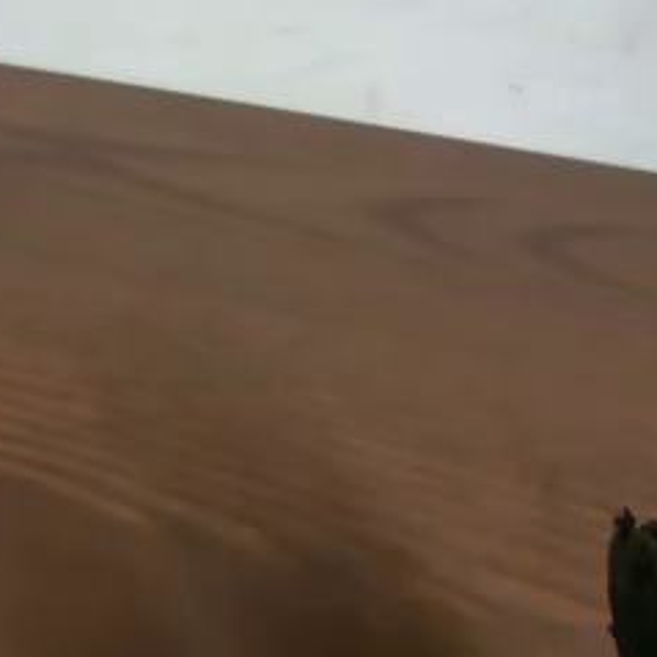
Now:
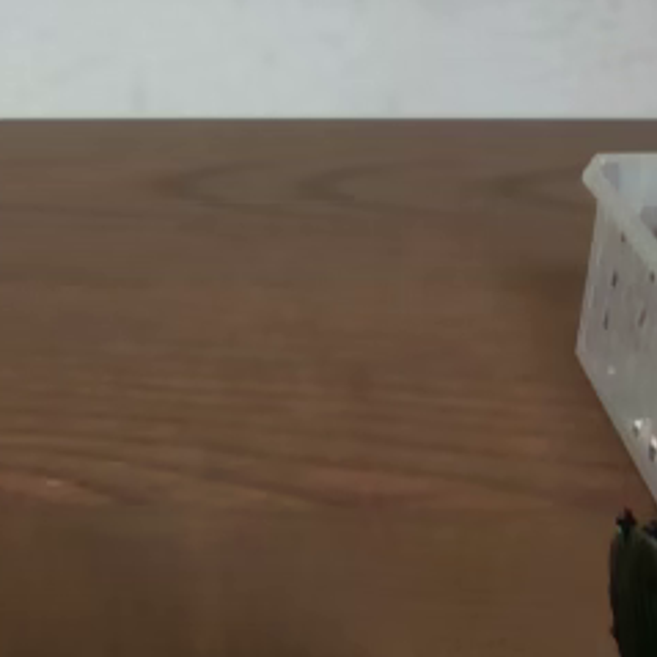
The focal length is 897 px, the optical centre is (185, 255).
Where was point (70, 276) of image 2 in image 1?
[283, 303]
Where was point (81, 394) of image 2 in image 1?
[281, 441]
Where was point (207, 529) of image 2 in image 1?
[383, 614]
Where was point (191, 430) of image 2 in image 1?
[380, 503]
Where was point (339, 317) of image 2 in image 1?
[541, 406]
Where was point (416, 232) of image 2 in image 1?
[637, 318]
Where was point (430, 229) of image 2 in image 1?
[652, 318]
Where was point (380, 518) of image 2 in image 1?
[549, 644]
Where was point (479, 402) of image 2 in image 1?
out of view
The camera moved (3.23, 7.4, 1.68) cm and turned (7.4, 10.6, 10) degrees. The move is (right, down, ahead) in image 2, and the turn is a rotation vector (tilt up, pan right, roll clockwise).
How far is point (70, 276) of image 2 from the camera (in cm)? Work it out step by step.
Match in image 1: (283, 303)
Lens distortion: small
Corrected for the turn = (283, 303) rotated by (-7.4, -10.6, -10) degrees = (135, 416)
Disparity in y = 416 - 276 = 140 px
Pixels from centre = 416 - 255 = 161 px
Depth = (focal length × move down - pixels from centre × move ahead) / disparity = (897 × 7.4 - 161 × 1.68) / 140 = (6637.8 - 270.48) / 140 = 6367.32 / 140 = 45.5 cm
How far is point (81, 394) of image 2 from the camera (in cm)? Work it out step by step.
Match in image 1: (281, 441)
Lens distortion: small
Corrected for the turn = (281, 441) rotated by (-7.4, -10.6, -10) degrees = (158, 558)
Disparity in y = 558 - 394 = 164 px
Pixels from centre = 558 - 255 = 303 px
Depth = (focal length × move down - pixels from centre × move ahead) / disparity = (897 × 7.4 - 303 × 1.68) / 164 = (6637.8 - 509.04) / 164 = 6128.76 / 164 = 37.4 cm
